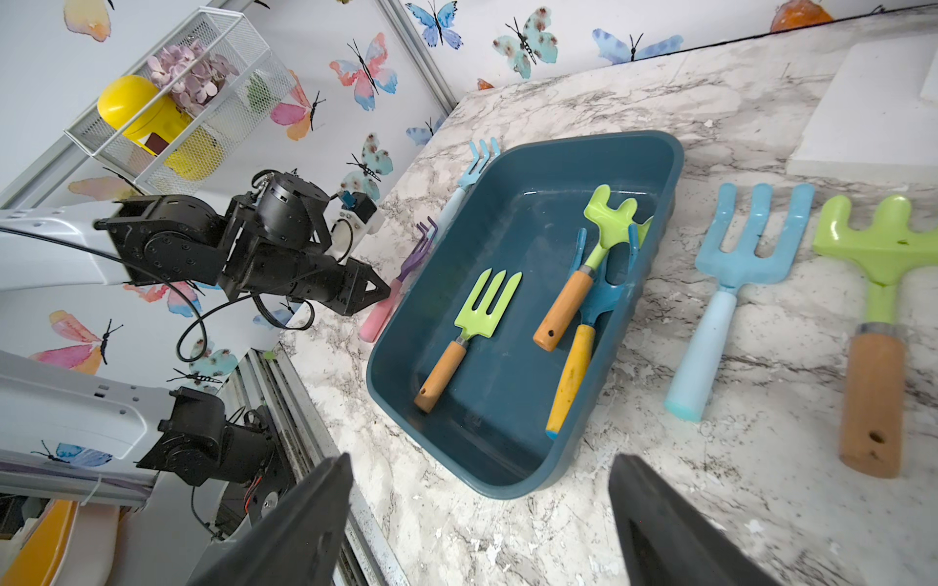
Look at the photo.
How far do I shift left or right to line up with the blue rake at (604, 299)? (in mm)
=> Right 130 millimetres.
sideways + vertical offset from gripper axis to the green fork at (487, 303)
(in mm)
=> Right 17 millimetres, down 109 millimetres.
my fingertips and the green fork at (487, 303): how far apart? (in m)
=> 0.316 metres.
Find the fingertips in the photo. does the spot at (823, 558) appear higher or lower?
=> Lower.
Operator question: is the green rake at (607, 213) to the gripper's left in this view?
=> No.
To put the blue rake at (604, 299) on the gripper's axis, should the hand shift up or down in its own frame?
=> Down.
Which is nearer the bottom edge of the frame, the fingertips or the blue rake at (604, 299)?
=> The fingertips.
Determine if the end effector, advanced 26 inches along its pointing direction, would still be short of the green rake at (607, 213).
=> No.
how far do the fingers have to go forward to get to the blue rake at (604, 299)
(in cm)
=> 22.8 centimetres.
